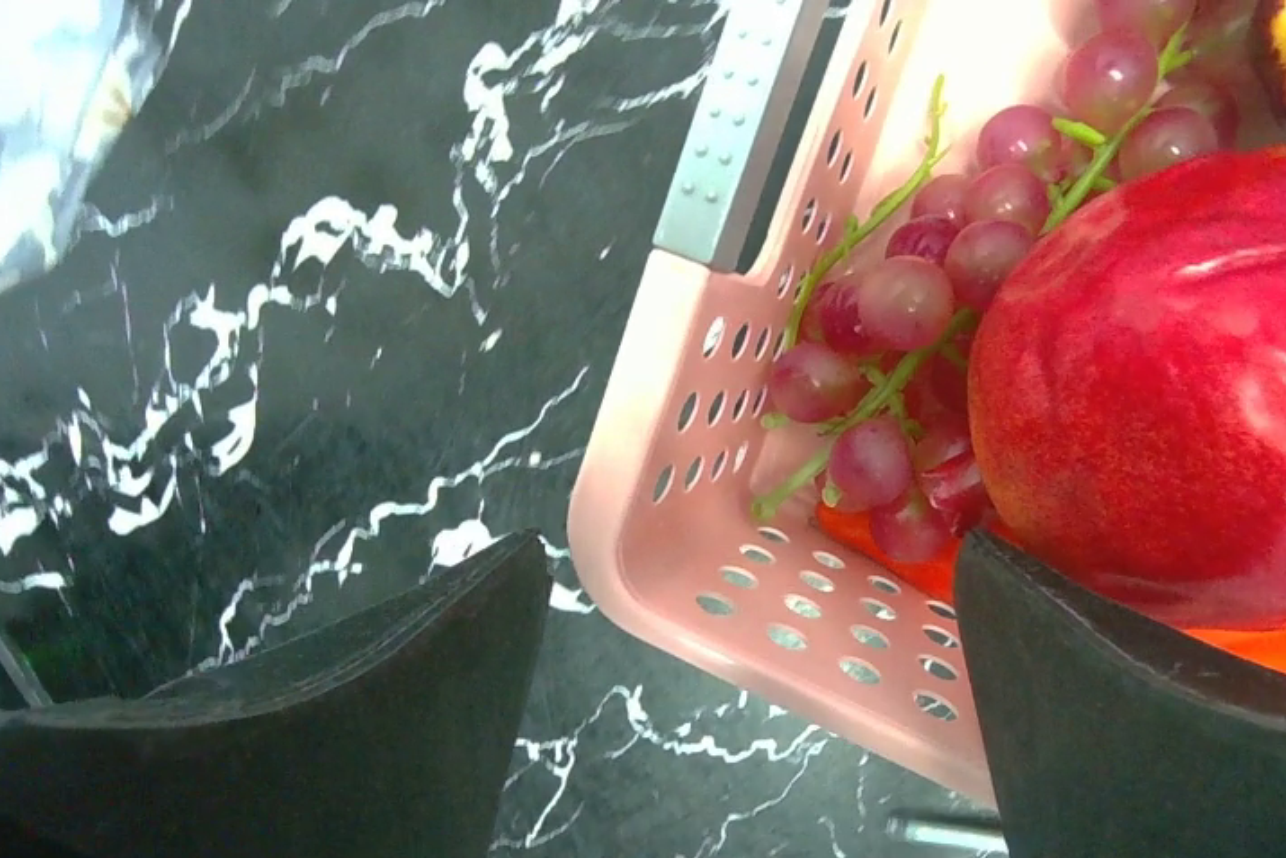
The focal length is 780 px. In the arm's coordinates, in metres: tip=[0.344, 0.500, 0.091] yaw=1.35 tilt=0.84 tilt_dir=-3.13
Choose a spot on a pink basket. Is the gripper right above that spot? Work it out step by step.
Pink basket: pixel (714, 524)
Going straight down, the gripper lands at: (794, 503)
Offset right in the picture ≈ -0.015 m
Offset up in the picture ≈ -0.002 m
Picture right, in the arm's axes = (cos(yaw), sin(yaw)) = (cos(1.35), sin(1.35)) = (0.219, 0.976)
Picture up, in the arm's axes = (-sin(yaw), cos(yaw)) = (-0.976, 0.219)
Move = offset right · picture right + offset up · picture up = -0.015 · (0.219, 0.976) + (-0.002) · (-0.976, 0.219) = (-0.001, -0.015) m
Target = tip + move = (0.344, 0.500) + (-0.001, -0.015) = (0.343, 0.485) m
Length of the move = √((-0.001)² + (-0.015)²) = 0.015 m
Lined up (within 0.02 m)? 0.015 < 0.02, so yes
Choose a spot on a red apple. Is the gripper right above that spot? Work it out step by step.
Red apple: pixel (1256, 378)
Going straight down, the gripper lands at: (794, 503)
Offset right in the picture ≈ 0.074 m
Offset up in the picture ≈ 0.030 m
Picture right, in the arm's axes = (cos(yaw), sin(yaw)) = (cos(1.35), sin(1.35)) = (0.219, 0.976)
Picture up, in the arm's axes = (-sin(yaw), cos(yaw)) = (-0.976, 0.219)
Move = offset right · picture right + offset up · picture up = 0.074 · (0.219, 0.976) + 0.030 · (-0.976, 0.219) = (-0.013, 0.079) m
Target = tip + move = (0.344, 0.500) + (-0.013, 0.079) = (0.331, 0.579) m
Length of the move = √((-0.013)² + 0.079²) = 0.080 m
Lined up (within 0.02 m)? 0.080 ≥ 0.02, so no
